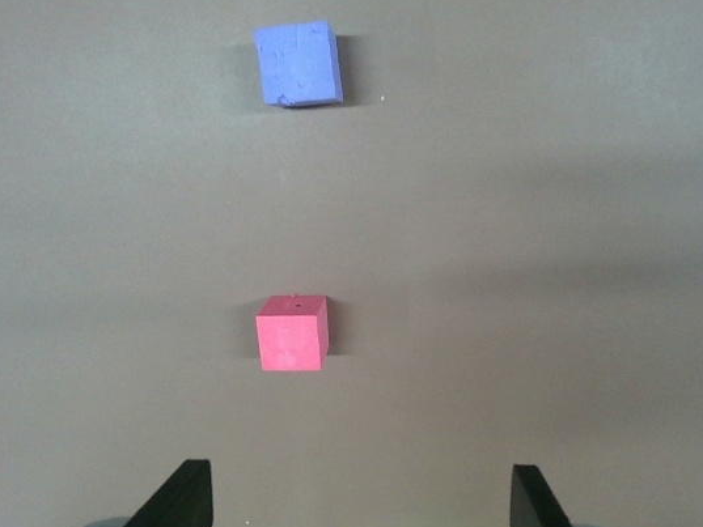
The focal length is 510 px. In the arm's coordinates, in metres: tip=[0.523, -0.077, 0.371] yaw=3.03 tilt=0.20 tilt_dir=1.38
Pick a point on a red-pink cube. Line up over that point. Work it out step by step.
Red-pink cube: at (292, 322)
Spot straight below the gripper: (389, 256)
Error right in the image ~ -0.094 m
Error up in the image ~ -0.052 m
Image right, in the arm's axes = (cos(yaw), sin(yaw)) = (cos(3.03), sin(3.03)) = (-0.994, 0.111)
Image up, in the arm's axes = (-sin(yaw), cos(yaw)) = (-0.111, -0.994)
Move = error right * image right + error up * image up = -0.094 * (-0.994, 0.111) + (-0.052) * (-0.111, -0.994) = (0.099, 0.041) m
Goal = tip + move = (0.523, -0.077) + (0.099, 0.041) = (0.622, -0.036) m
Length of the move = sqrt(0.099**2 + 0.041**2) = 0.107 m
Lined up before moving (within 0.02 m)? 0.107 >= 0.02, so no
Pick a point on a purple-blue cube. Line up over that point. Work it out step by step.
Purple-blue cube: at (299, 52)
Spot straight below the gripper: (389, 256)
Error right in the image ~ -0.070 m
Error up in the image ~ 0.185 m
Image right, in the arm's axes = (cos(yaw), sin(yaw)) = (cos(3.03), sin(3.03)) = (-0.994, 0.111)
Image up, in the arm's axes = (-sin(yaw), cos(yaw)) = (-0.111, -0.994)
Move = error right * image right + error up * image up = -0.070 * (-0.994, 0.111) + 0.185 * (-0.111, -0.994) = (0.049, -0.192) m
Goal = tip + move = (0.523, -0.077) + (0.049, -0.192) = (0.572, -0.269) m
Length of the move = sqrt(0.049**2 + (-0.192)**2) = 0.198 m
Lined up before moving (within 0.02 m)? 0.198 >= 0.02, so no
